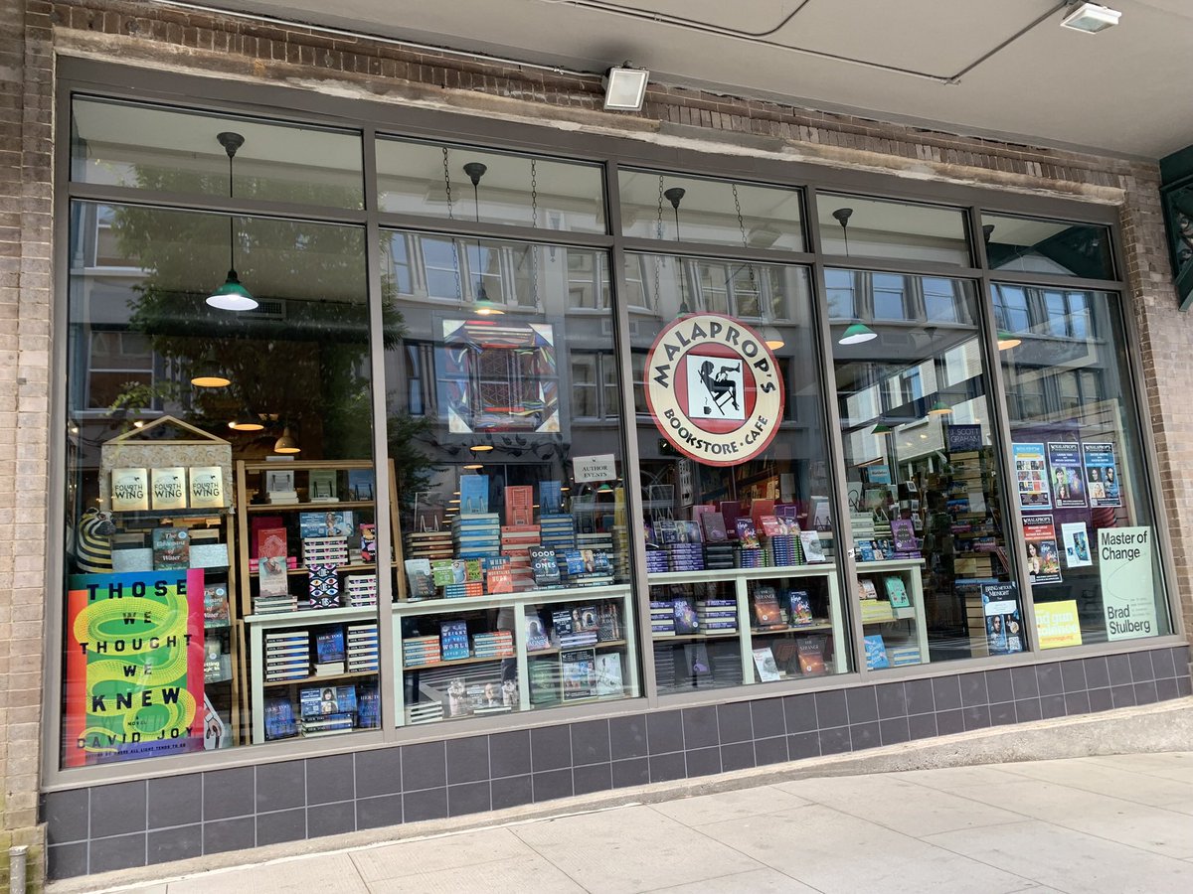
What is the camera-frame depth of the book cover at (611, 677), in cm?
481.2
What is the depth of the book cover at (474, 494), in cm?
503.1
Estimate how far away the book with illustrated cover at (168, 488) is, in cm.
497.7
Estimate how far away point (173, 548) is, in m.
4.66
